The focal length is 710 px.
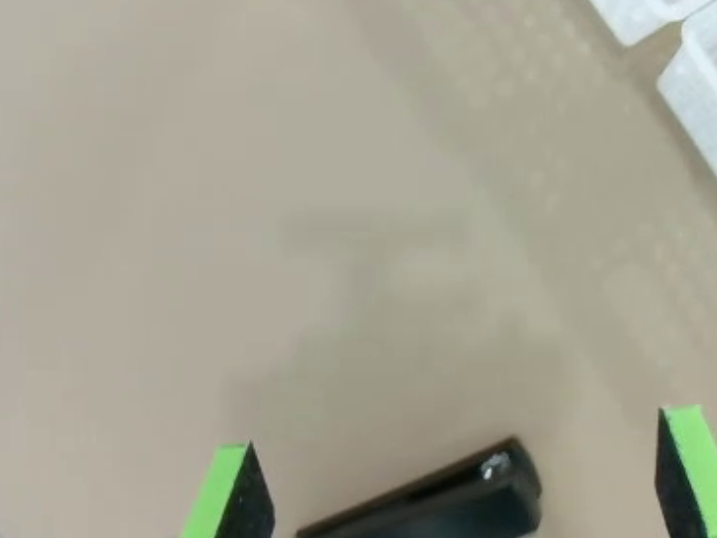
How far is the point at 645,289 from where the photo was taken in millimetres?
328

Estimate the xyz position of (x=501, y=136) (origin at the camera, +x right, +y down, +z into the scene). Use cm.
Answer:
(6.9, -6.4, 33.4)

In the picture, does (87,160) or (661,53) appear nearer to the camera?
(661,53)

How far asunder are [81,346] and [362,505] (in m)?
0.164

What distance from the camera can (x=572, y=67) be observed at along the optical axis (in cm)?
33.1

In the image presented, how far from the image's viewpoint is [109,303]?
0.349 meters

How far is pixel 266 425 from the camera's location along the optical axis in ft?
1.123

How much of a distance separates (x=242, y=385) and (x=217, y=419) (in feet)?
0.072

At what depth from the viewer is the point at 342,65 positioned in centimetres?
34.0

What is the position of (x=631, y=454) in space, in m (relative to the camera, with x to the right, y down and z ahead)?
(0.134, 0.093, 0.328)

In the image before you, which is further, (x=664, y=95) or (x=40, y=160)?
(x=40, y=160)

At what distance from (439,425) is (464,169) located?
4.85 inches

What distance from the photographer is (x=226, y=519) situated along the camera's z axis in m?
0.121

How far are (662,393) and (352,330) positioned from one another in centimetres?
15.7

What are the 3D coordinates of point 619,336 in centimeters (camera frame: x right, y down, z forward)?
(12.6, 3.4, 32.9)

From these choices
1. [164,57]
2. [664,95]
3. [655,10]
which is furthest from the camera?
[164,57]

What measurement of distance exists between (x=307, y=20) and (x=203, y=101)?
0.066 meters

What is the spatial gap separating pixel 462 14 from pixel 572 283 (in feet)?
0.470

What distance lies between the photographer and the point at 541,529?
13.06 inches

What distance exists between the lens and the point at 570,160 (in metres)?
0.331

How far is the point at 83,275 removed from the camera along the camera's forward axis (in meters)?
0.351

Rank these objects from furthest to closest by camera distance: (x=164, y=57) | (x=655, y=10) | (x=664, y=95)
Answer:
(x=164, y=57) → (x=664, y=95) → (x=655, y=10)

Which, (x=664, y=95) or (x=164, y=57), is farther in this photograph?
(x=164, y=57)
